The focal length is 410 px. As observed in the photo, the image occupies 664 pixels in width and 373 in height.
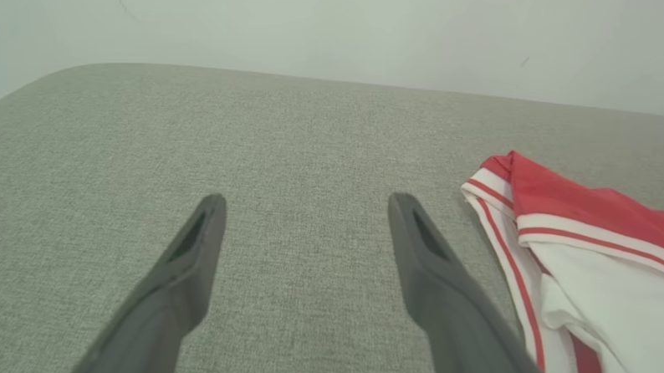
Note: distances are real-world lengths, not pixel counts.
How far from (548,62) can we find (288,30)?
14.97 inches

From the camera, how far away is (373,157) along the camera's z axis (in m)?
0.299

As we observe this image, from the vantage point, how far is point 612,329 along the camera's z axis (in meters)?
0.191

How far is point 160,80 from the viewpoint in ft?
1.335

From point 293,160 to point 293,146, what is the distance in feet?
0.069

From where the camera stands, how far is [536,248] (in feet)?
0.723

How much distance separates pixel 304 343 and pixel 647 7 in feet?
2.175

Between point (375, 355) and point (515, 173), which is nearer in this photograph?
point (375, 355)

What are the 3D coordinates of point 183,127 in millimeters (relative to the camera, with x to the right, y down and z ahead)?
(-119, -47, 319)

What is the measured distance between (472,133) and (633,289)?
0.174 m

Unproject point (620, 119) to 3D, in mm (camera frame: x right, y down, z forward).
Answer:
(297, -69, 430)

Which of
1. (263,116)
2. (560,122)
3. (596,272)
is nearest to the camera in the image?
(596,272)

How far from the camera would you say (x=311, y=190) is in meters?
0.262

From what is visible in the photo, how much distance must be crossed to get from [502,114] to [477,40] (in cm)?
24.8

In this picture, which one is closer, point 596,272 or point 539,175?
point 596,272

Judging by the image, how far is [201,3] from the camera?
57.0 cm

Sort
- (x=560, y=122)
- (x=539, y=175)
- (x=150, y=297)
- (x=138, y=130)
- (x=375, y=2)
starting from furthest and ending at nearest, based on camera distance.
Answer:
(x=375, y=2), (x=560, y=122), (x=138, y=130), (x=539, y=175), (x=150, y=297)

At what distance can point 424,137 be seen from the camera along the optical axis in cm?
33.4

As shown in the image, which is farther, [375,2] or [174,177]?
[375,2]

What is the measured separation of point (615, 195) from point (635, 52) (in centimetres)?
48.4

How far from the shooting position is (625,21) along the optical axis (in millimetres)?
574

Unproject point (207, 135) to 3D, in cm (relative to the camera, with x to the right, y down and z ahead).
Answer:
(-9.6, -3.9, 30.9)

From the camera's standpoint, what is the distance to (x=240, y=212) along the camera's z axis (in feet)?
0.789
